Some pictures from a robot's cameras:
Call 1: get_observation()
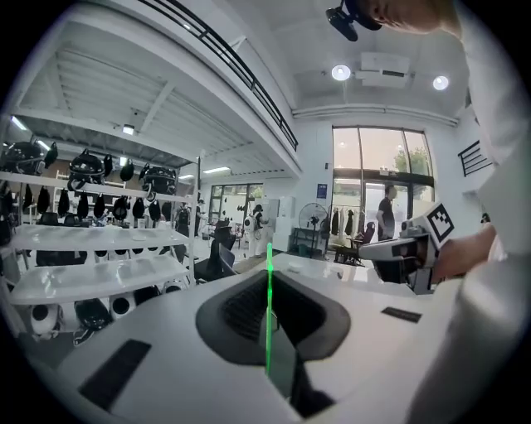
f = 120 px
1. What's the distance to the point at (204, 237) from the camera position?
4.71m.
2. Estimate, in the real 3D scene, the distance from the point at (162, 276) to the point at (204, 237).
4.13m.
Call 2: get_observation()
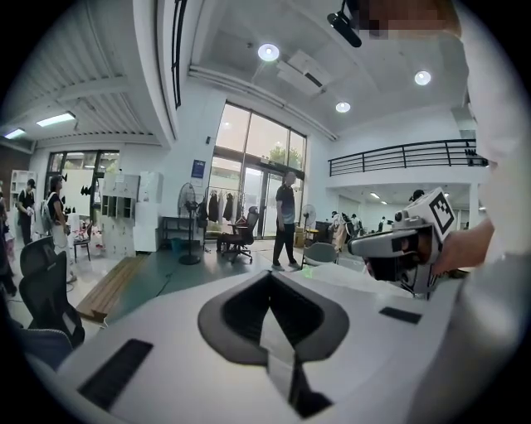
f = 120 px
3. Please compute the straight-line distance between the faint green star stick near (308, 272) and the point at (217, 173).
3.32m.
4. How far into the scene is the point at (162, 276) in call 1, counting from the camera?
0.91m.
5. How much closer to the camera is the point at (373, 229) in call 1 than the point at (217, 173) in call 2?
1.09m.
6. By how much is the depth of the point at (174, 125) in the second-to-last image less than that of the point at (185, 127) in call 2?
0.64m.
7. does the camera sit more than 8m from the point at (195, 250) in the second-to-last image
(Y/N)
N.
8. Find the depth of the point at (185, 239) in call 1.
1.13m.
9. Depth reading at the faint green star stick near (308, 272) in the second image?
0.74m.
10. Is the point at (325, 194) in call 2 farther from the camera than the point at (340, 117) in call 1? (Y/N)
Y.
